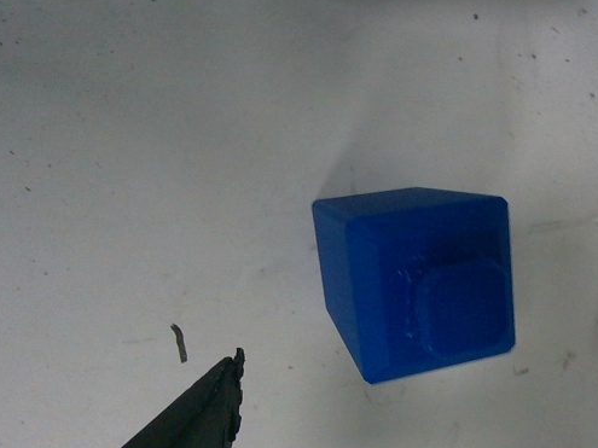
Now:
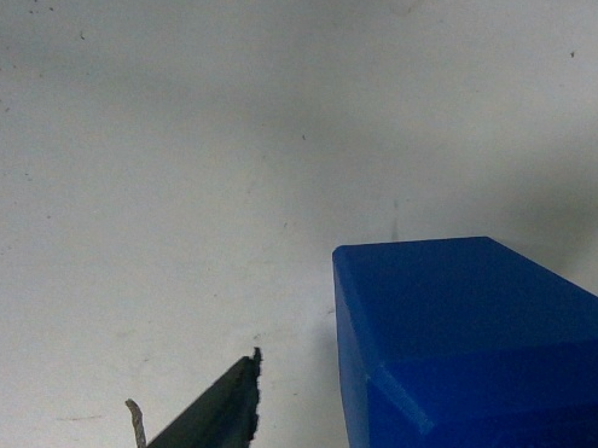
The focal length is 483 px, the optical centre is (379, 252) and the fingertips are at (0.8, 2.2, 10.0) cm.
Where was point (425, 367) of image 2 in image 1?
[374, 217]
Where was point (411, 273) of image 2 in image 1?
[366, 201]
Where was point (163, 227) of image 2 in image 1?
[191, 195]
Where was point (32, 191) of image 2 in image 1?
[100, 174]
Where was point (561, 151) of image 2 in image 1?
[461, 124]
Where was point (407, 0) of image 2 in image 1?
[347, 30]
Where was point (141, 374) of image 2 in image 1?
[181, 304]
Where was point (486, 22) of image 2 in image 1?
[399, 42]
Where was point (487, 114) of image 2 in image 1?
[408, 103]
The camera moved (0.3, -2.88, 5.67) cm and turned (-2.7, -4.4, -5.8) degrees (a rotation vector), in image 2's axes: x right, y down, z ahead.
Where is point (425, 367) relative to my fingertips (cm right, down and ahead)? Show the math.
In image 1: (374, 217)
Lens distortion: small
Corrected for the turn = (374, 217) rotated by (2.7, 4.4, 5.8) degrees = (416, 195)
Shift in y = 195 − 367 = -172 px
Pixels from centre = 195 − 252 = -57 px
Depth = (focal length × move down − pixels from centre × move ahead) ÷ shift = (483 × (-2.88) − (-57) × 5.67) ÷ (-172) = (-1391.04 − (-323.19)) ÷ (-172) = -1067.85 ÷ (-172) = 6.2 cm
Right of the camera = (x − centre x) × depth ÷ focal length = (425 − 379) × 6.2 ÷ 483 = 0.6 cm
Down from the camera = (y − centre y) × depth ÷ focal length = (367 − 252) × 6.2 ÷ 483 = 1.5 cm
Offset = (right, down, depth) − fingertips = (0.6, 1.5, 6.2) − (0.8, 2.2, 10.0) = (-0.2, -0.7, -3.8) cm
Would the fingertips close on that exact spot? no
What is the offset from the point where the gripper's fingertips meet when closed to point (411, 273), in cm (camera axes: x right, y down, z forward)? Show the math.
In image 1: (366, 201)
Lens distortion: small
Corrected for the turn = (366, 201) rotated by (2.7, 4.4, 5.8) degrees = (410, 179)
Shift in y = 179 − 273 = -94 px
Pixels from centre = 179 − 252 = -73 px
Depth = (focal length × move down − pixels from centre × move ahead) ÷ shift = (483 × (-2.88) − (-73) × 5.67) ÷ (-94) = (-1391.04 − (-413.91)) ÷ (-94) = -977.13 ÷ (-94) = 10.4 cm
Right of the camera = (x − centre x) × depth ÷ focal length = (411 − 379) × 10.4 ÷ 483 = 0.7 cm
Down from the camera = (y − centre y) × depth ÷ focal length = (273 − 252) × 10.4 ÷ 483 = 0.5 cm
Offset = (right, down, depth) − fingertips = (0.7, 0.5, 10.4) − (0.8, 2.2, 10.0) = (-0.1, -1.7, 0.4) cm
Would the fingertips close on that exact spot? maybe
